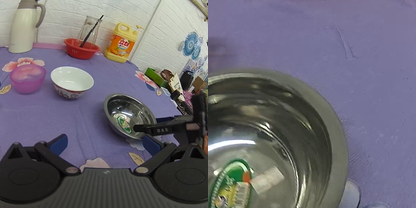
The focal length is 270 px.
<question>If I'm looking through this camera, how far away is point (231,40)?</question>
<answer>I'd say 295mm.</answer>
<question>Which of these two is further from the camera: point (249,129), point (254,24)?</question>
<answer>Point (254,24) is deeper.</answer>
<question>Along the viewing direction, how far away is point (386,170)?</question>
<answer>Looks like 163mm.</answer>
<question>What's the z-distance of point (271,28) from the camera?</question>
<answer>308mm, roughly.</answer>
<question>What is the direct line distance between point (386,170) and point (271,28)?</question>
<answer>Looks like 215mm.</answer>
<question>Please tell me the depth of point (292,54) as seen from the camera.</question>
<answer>Somewhere near 264mm.</answer>
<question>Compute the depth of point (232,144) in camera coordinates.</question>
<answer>Estimated at 158mm.</answer>
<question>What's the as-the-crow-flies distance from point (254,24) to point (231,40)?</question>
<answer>Estimated: 40mm.</answer>
